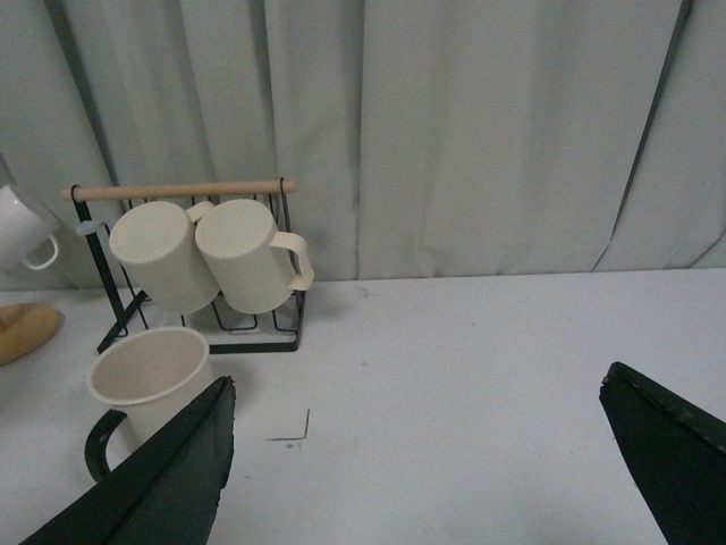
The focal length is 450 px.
> Please report the distance between the lens and the point at column 398, row 293. [millimeters] Reply in plain English.
Approximately 614 mm.
> Please tell me whether the point at column 234, row 248 or the point at column 243, row 353 is farther from the camera. Reply in plain English.
I'd go with the point at column 243, row 353.
> Is the point at column 208, row 368 more in the foreground than the point at column 594, row 69?
yep
> Roughly how far is the point at column 518, row 22 from the point at column 594, row 69 in the actual scene (millimeters)? Reply in plain English.
Around 98 mm, point to point.
